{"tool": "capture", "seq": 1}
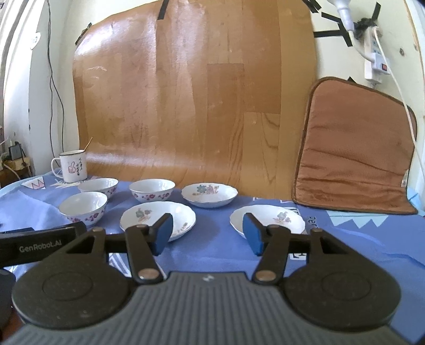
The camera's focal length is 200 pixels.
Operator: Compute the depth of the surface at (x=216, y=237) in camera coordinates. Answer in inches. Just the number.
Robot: 11.0
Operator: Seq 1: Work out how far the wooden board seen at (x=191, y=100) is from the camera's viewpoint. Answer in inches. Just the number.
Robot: 19.0
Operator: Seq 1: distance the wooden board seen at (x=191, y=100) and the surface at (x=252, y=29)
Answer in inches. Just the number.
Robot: 9.6
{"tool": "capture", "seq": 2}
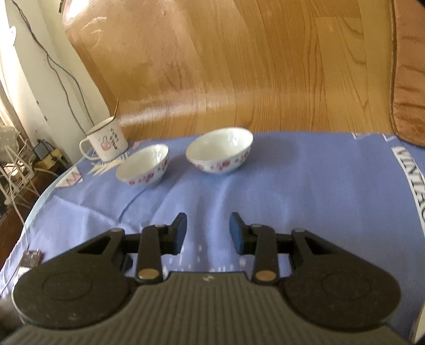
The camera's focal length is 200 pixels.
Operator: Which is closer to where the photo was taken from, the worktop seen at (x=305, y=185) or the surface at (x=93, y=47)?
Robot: worktop seen at (x=305, y=185)
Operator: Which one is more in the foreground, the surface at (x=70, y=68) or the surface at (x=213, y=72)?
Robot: surface at (x=213, y=72)
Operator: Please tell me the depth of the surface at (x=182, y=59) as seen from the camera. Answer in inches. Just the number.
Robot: 14.4
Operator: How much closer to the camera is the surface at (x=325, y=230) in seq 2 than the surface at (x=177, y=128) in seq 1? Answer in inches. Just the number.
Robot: 14.2
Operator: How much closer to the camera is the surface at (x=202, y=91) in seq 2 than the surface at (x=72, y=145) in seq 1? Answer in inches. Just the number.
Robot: 9.6
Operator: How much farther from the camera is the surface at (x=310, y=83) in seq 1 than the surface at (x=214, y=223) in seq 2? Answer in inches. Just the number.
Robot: 7.3
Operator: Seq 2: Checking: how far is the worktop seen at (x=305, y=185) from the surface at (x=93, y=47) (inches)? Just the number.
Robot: 22.6
